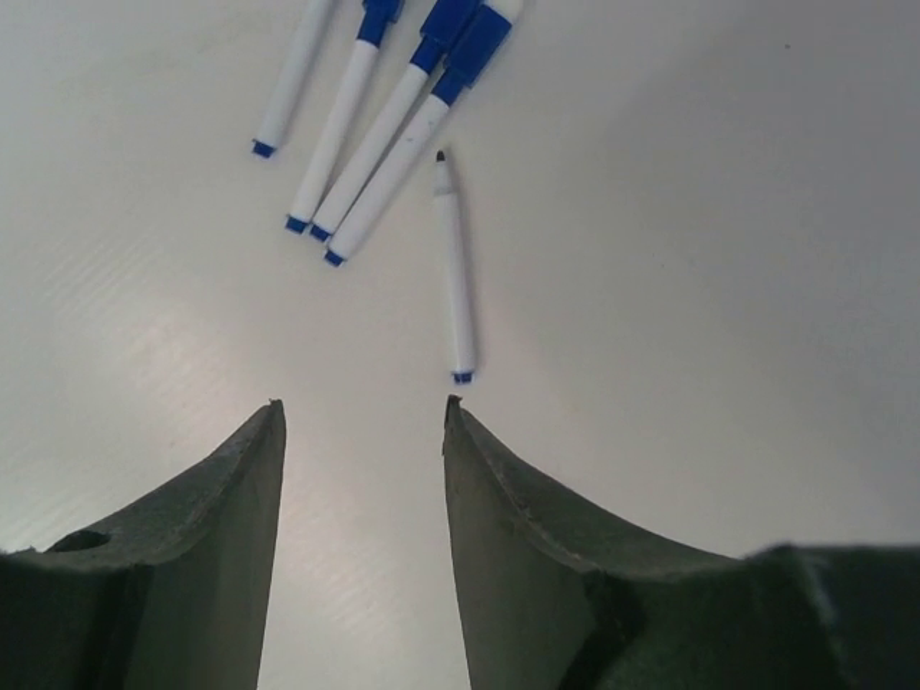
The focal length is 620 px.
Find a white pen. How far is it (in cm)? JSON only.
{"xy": [447, 201], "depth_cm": 22.9}
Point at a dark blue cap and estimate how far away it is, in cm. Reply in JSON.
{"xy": [473, 51], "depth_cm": 21.4}
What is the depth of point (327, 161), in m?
0.23
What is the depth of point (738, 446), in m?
0.24
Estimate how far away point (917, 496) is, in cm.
23.4
